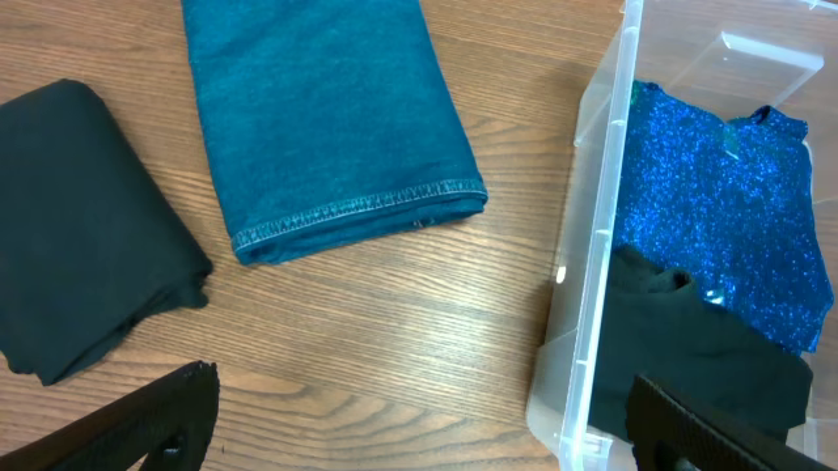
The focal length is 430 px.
How much reach is still needed along the approach axis to get level with the container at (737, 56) (centimetres)?
32.3

How much reach is still needed along the approach axis to get level with the blue cloth at (345, 165) (centimetres)?
26.2

how much to nudge the hand left or right for the container
(Unit: centimetres) Positive means right.
27.3

In which lateral direction, left or right, does the blue cloth at (345, 165) sit relative to the gripper?
left

